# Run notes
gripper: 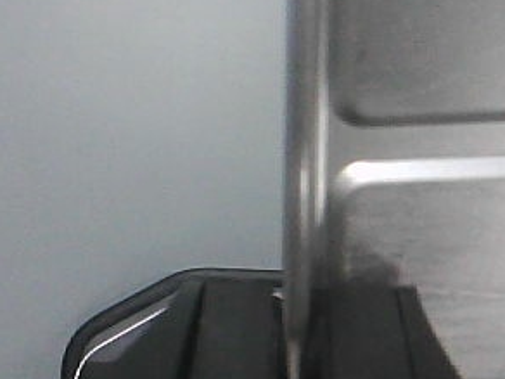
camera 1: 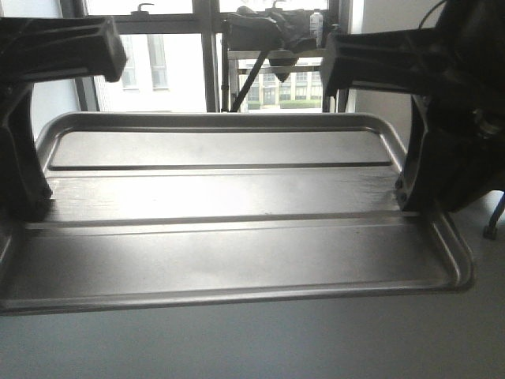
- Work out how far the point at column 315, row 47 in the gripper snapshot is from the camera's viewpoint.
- 5 inches
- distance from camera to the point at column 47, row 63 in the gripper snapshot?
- 38 inches
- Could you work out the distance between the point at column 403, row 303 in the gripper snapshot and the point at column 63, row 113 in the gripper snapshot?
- 33 inches
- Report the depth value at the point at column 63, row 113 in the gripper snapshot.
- 36 inches
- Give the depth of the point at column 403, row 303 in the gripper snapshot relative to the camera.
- 4 inches
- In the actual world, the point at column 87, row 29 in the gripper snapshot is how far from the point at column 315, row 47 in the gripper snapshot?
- 34 inches
